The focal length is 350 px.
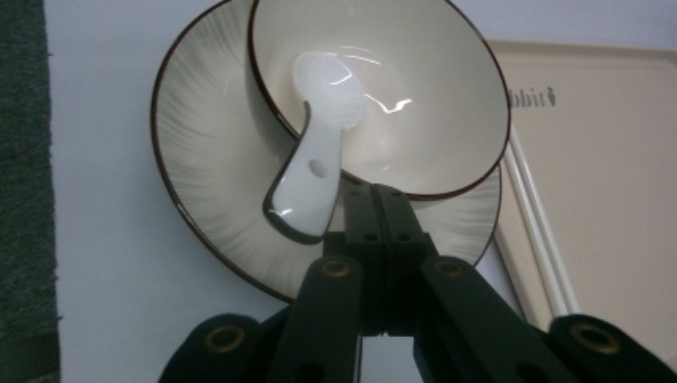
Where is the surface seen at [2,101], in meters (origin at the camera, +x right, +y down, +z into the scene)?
(-0.723, -0.194, 0.740)

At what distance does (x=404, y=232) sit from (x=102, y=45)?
19.0cm

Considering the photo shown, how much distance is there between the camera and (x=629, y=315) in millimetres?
237

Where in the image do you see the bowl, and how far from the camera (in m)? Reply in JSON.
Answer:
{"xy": [431, 88], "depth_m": 0.182}

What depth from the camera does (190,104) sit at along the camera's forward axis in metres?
0.161

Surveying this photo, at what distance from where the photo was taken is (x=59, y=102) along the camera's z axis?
0.162 m

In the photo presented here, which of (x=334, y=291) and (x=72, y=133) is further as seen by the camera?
(x=72, y=133)

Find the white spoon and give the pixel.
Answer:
(315, 150)

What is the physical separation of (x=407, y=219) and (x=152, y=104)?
0.114 metres

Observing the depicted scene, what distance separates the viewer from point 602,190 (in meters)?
0.275

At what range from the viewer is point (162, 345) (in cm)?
14.6

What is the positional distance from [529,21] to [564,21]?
5.6 centimetres

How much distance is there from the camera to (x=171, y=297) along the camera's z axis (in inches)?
6.02

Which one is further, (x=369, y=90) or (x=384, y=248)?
(x=369, y=90)

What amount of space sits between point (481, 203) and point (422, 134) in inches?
1.90

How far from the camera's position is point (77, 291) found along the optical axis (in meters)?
0.141

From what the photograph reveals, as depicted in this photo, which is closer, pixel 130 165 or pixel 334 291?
pixel 334 291

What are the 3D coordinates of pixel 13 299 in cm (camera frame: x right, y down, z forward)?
(-60.9, 20.2, 64.4)

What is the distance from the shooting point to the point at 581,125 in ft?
0.970
